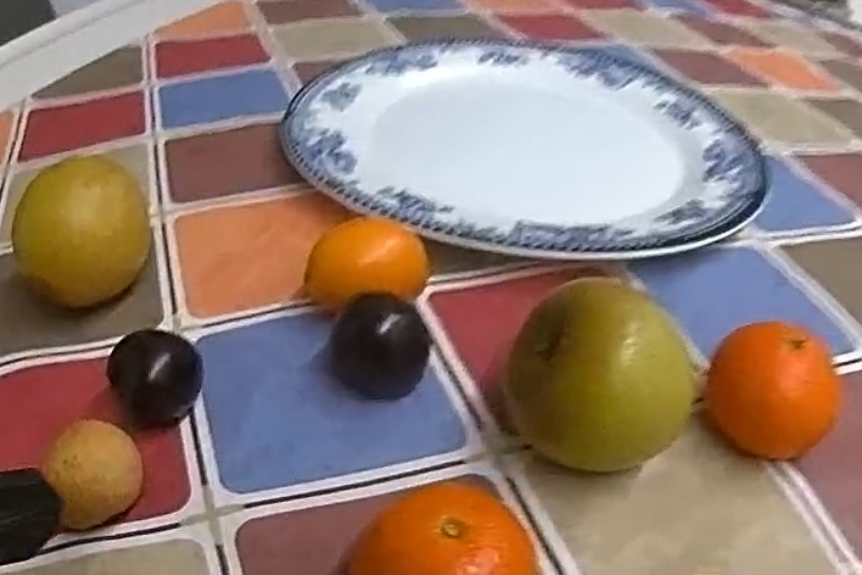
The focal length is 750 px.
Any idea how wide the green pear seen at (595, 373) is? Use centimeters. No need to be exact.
5 cm
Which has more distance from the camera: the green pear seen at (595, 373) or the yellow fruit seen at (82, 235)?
the yellow fruit
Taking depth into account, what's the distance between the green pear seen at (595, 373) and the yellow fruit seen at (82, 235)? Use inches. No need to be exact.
6 in
